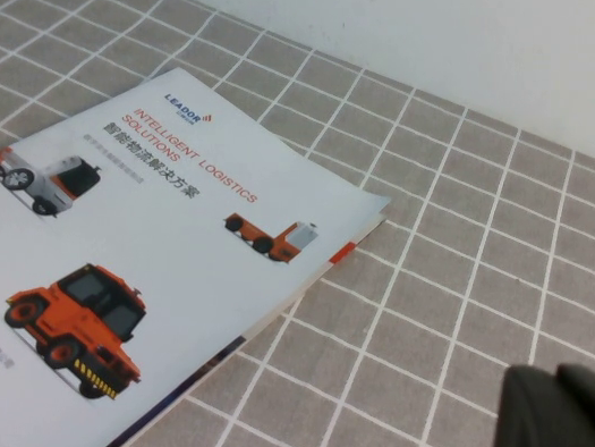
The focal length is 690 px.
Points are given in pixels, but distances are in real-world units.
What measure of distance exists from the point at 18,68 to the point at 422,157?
1.048 feet

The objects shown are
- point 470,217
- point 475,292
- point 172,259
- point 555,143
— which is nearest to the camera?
point 172,259

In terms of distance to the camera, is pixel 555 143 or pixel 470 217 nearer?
pixel 470 217

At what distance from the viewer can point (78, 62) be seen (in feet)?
1.76

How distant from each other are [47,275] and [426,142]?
326mm

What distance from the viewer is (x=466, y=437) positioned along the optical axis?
39.0cm

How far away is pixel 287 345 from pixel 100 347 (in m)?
0.11

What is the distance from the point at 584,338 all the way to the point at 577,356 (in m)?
0.02

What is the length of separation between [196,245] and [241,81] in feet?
0.62

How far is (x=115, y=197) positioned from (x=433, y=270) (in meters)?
0.22

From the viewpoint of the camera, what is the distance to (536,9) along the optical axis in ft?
1.78

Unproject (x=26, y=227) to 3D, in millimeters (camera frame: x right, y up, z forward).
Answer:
(-165, -2, 415)

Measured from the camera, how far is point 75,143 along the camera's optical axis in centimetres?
47.5

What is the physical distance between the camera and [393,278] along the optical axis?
462 mm

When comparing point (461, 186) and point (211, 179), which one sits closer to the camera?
point (211, 179)

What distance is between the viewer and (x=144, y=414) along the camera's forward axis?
351mm

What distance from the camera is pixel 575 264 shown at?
0.52m

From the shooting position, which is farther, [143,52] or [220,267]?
[143,52]

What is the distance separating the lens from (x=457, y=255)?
1.614ft

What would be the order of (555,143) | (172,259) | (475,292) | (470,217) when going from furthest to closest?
(555,143) > (470,217) > (475,292) > (172,259)

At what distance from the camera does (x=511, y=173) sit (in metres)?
0.57

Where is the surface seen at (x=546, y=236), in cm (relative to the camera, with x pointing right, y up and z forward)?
(18.9, -1.0, 53.0)

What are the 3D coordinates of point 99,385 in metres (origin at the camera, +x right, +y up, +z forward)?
(-0.103, -0.084, 0.356)
